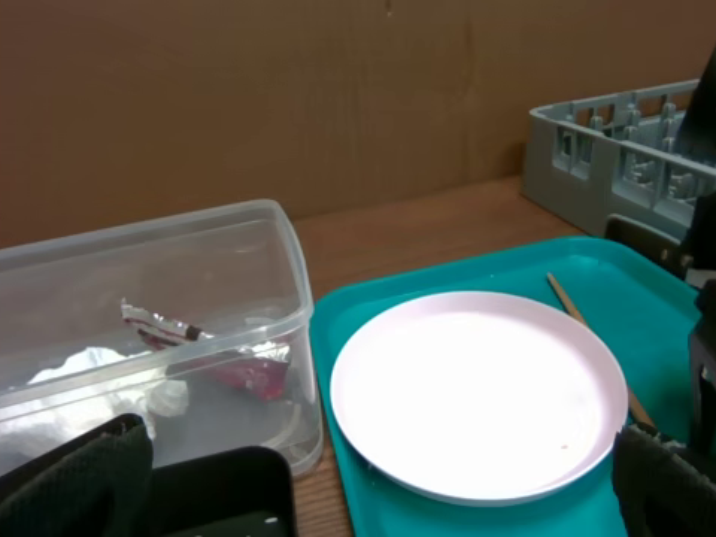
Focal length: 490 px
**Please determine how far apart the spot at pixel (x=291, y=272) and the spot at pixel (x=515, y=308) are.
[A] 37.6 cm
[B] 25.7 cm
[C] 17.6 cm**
[C]

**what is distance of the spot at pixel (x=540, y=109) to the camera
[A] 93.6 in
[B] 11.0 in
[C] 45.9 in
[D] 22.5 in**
[D]

